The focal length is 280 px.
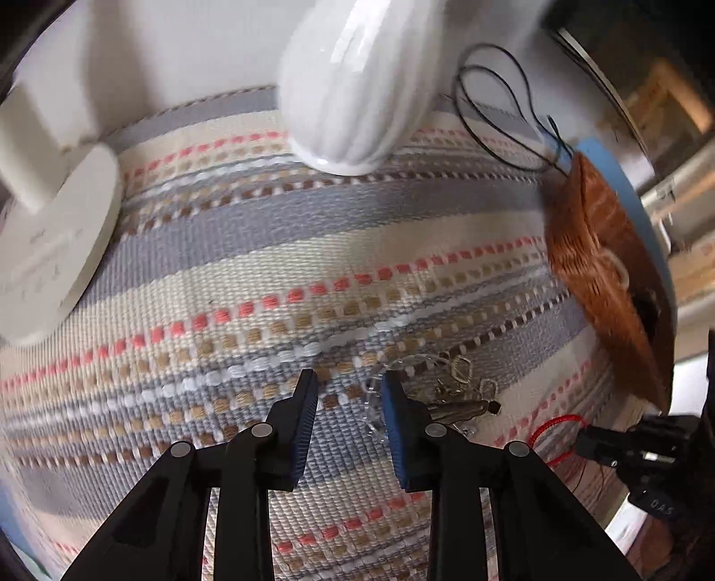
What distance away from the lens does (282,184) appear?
0.157 m

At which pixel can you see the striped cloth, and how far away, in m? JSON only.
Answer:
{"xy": [268, 250], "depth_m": 0.144}

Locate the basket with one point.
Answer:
[599, 286]

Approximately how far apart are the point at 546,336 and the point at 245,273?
0.715ft

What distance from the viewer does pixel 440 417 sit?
136 mm

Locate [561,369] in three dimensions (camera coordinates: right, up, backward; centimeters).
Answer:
(17.0, -5.2, -17.5)

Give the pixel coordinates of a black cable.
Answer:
(501, 98)

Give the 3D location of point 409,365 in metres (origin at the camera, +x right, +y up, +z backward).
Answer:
(0.031, -0.032, -0.146)

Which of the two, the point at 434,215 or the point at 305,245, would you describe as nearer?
the point at 305,245

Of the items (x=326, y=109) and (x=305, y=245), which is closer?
(x=326, y=109)

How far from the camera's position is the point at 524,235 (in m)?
0.204

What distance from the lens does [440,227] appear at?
17.9cm

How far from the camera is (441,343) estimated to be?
154mm

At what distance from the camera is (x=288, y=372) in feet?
0.425

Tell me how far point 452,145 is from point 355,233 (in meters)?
0.149

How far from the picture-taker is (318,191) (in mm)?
162

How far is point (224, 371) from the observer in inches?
4.80

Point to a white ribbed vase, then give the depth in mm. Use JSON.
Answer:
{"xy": [358, 85], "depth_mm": 98}

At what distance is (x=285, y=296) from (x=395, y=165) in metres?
0.129

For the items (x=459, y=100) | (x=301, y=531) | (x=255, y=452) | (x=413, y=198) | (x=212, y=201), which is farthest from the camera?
(x=459, y=100)

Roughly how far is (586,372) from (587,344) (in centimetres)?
2.8
